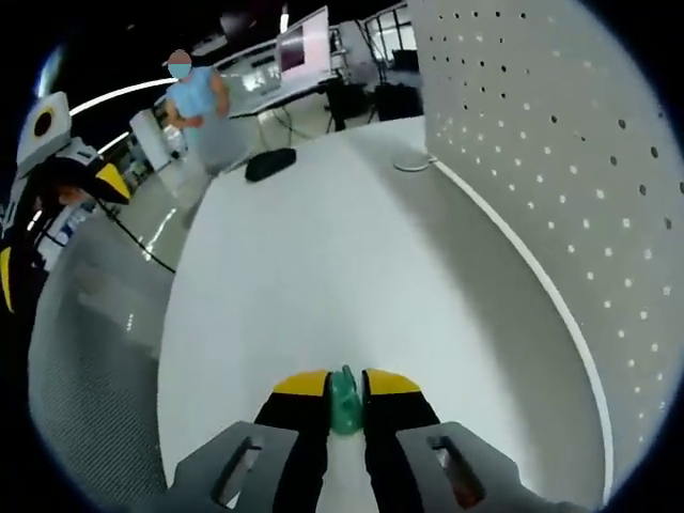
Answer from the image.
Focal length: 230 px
Find the distance between the plate located at (410, 165) and the spot at (407, 320). Round it.
About 22 centimetres
please estimate depth for the spot at (407, 320)
Round it.
About 16 centimetres
is the camera less than 53 centimetres away from the plate located at (410, 165)
Yes
Quick one: depth of the spot at (289, 255)? Round it.
About 22 centimetres
